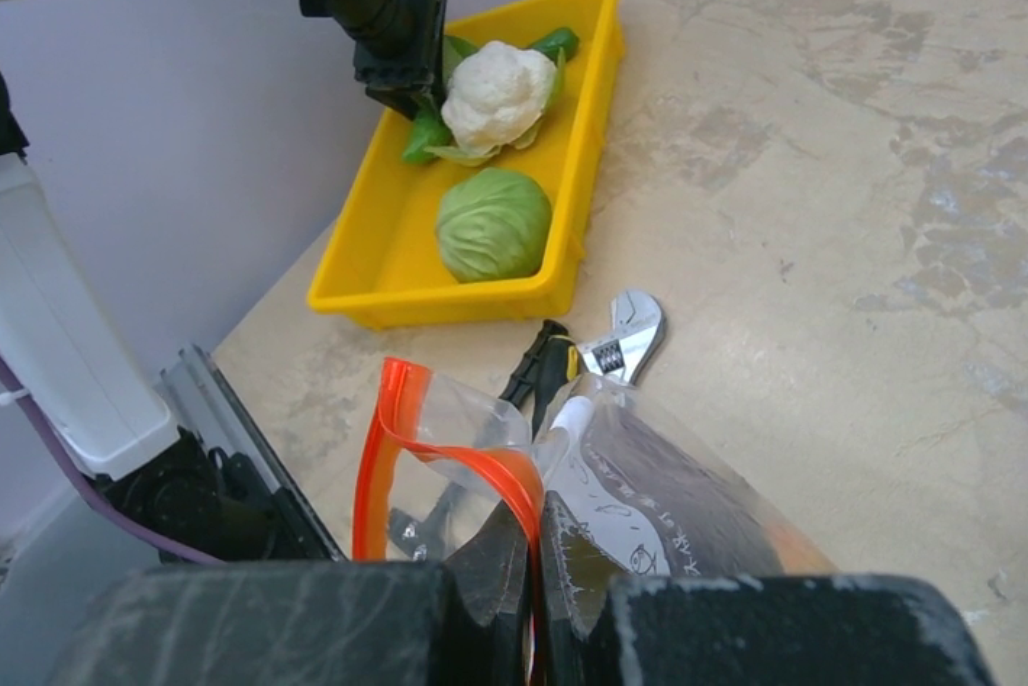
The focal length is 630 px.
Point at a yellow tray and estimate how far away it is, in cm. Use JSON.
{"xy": [422, 295], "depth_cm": 49.8}
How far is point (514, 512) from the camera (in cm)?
12.0
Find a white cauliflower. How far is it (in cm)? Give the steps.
Location: (499, 87)
Edges: (454, 136), (538, 52)
Span in the image = sqrt((538 - 454)^2 + (136 - 52)^2) = 119 px
Real span ≈ 11.1 cm
Distance = focal length * real span / span in the image = 630 * 11.1 / 119 = 58.8 cm
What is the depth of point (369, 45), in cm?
55.0
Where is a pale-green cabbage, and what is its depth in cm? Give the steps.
Location: (495, 213)
Edges: (437, 225), (548, 225)
Span in the image = 548 - 437 = 111 px
Real span ≈ 8.9 cm
Distance = focal length * real span / span in the image = 630 * 8.9 / 111 = 50.5 cm
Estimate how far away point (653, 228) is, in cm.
51.2
